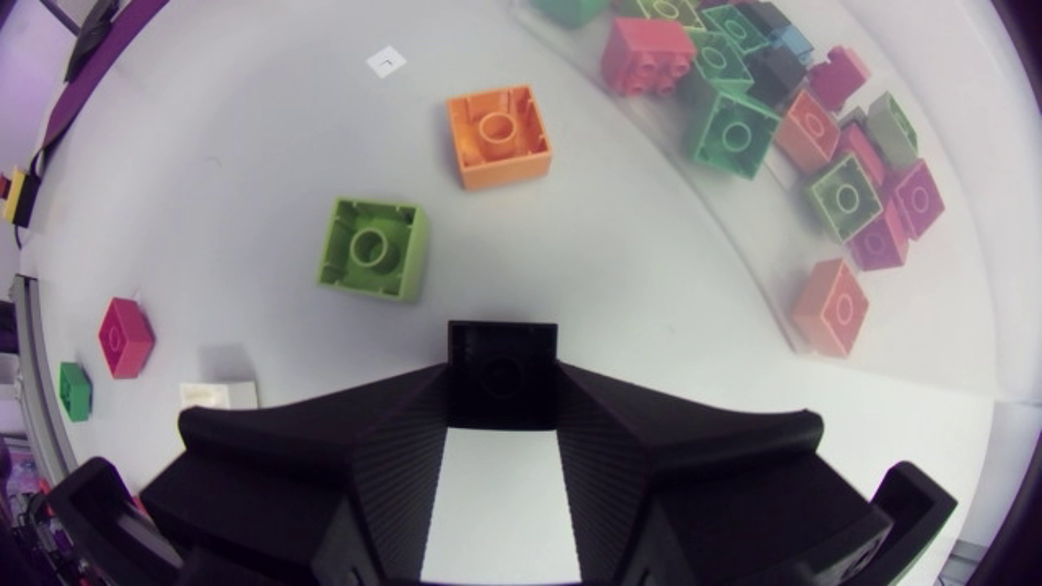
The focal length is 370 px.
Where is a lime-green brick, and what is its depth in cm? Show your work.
Pixel: (375, 254)
Edges: (366, 294), (383, 202)
Apparent size = sqrt((383 - 366)**2 + (294 - 202)**2) = 94 px
Real size ~ 3.2 cm
Depth = focal length * real size / apparent size = 370 * 3.2 / 94 = 12.6 cm
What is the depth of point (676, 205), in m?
0.14
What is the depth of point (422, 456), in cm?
7.3
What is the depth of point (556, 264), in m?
0.14
